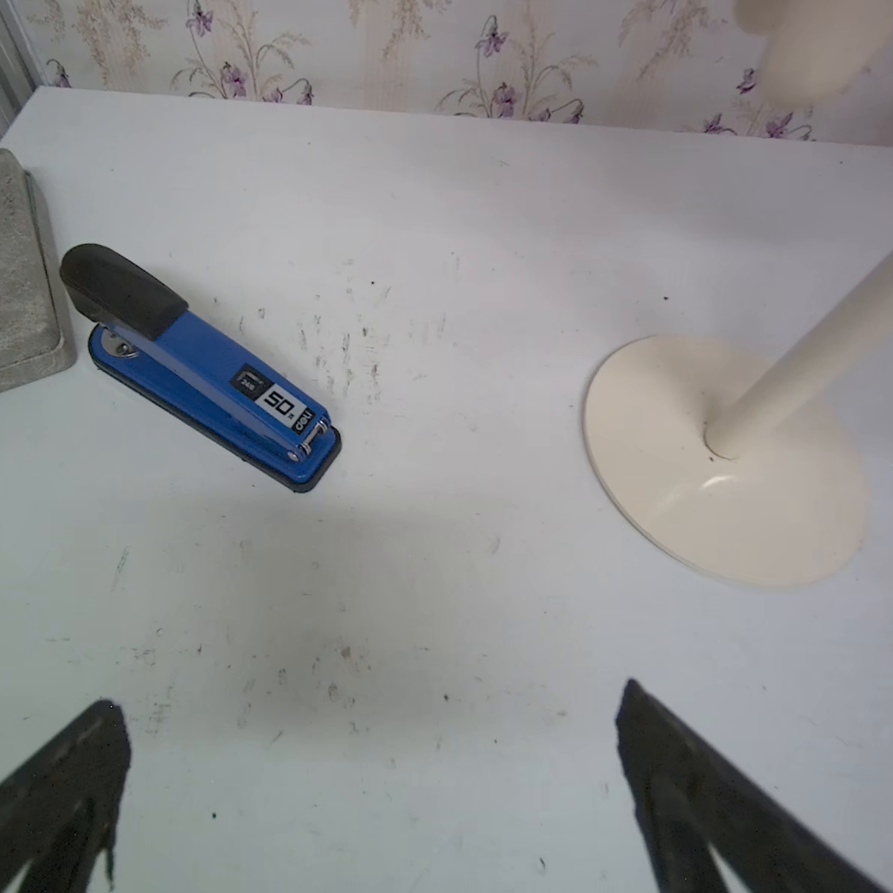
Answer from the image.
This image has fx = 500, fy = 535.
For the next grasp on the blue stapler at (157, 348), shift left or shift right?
left

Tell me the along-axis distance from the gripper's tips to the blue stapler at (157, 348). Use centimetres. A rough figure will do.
16

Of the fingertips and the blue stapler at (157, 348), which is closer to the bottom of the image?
the fingertips

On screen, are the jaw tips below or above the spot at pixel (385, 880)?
above

